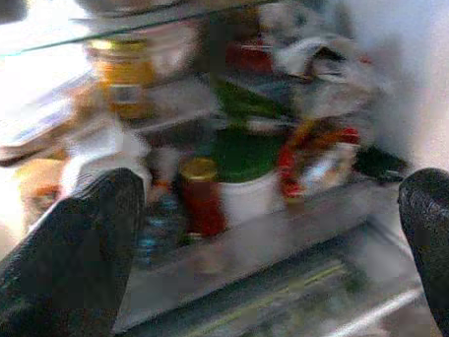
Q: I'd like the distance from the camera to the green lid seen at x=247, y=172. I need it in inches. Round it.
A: 19 inches.
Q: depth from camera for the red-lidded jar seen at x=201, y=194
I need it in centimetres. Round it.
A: 45 centimetres.
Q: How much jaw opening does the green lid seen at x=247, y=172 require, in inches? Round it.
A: 3 inches.
